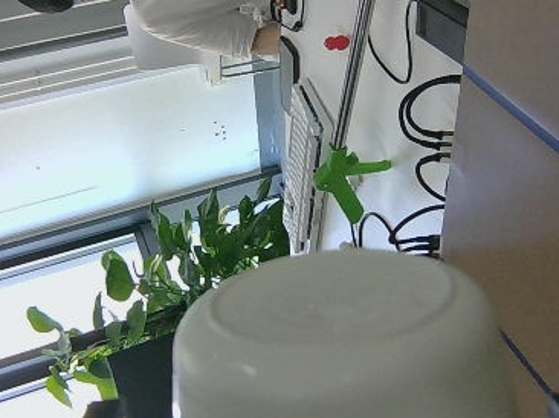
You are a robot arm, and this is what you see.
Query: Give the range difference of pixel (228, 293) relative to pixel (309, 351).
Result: 0.8 in
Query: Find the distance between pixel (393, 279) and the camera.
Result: 5.1 in
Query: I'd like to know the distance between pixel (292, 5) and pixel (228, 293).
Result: 44.6 in
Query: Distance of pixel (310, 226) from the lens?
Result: 56.4 in
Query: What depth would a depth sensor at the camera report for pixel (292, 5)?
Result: 47.3 in
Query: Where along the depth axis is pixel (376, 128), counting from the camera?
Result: 40.9 in
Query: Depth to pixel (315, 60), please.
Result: 46.9 in
